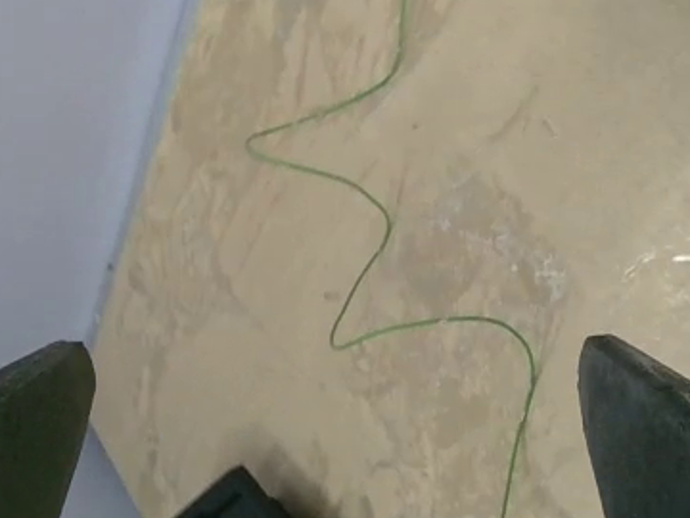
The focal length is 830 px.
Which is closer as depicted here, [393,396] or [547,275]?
[547,275]

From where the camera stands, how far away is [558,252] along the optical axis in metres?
0.326

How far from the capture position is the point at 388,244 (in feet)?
1.301

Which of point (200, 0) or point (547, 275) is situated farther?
point (200, 0)

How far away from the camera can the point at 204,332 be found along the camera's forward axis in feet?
1.735

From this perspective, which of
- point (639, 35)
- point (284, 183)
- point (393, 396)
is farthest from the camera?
point (284, 183)

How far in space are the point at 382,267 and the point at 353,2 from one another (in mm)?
130

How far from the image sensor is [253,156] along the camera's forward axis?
1.538 ft

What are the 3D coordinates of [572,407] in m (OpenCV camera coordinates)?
(0.091, 0.059, 0.330)

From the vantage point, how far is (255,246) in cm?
47.6

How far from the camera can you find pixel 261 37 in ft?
1.485

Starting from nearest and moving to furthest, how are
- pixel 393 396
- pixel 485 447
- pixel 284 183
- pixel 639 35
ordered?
pixel 639 35, pixel 485 447, pixel 393 396, pixel 284 183

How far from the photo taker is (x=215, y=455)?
1.749 ft

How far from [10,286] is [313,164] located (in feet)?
1.010

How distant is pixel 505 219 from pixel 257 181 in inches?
6.83

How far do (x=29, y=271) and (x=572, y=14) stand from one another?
18.11 inches

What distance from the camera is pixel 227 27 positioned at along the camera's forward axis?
474 millimetres

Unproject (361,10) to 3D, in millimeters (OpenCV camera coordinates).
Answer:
(8, -120, 392)

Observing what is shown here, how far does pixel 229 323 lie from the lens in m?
0.507

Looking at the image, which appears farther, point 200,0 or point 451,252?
point 200,0

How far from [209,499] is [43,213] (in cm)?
25.6

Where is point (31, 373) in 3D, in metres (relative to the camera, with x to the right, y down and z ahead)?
(-0.046, 0.017, 0.124)

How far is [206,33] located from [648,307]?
0.312m
